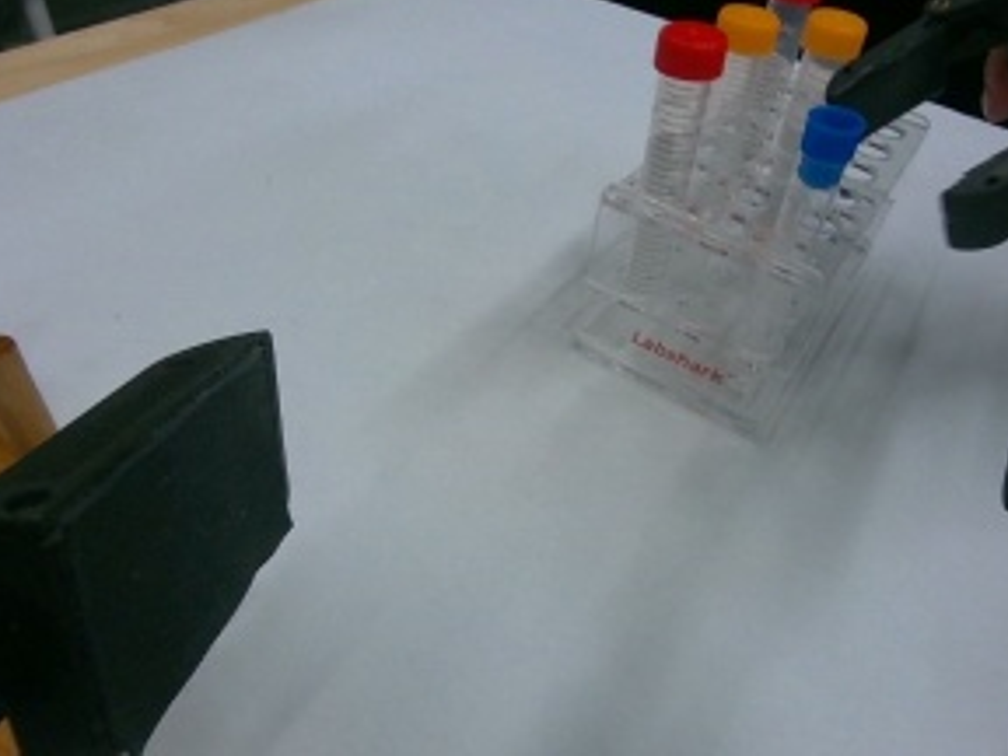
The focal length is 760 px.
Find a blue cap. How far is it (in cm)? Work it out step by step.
Location: (834, 134)
Opposite edges: (806, 183), (844, 108)
Apparent size = √((844 - 806)² + (183 - 108)²) = 84 px
True size ≈ 2.3 cm
Distance = focal length · true size / apparent size = 760 · 2.3 / 84 = 20.8 cm
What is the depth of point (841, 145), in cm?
21.1
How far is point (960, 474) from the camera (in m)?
0.278
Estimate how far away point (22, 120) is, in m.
0.373
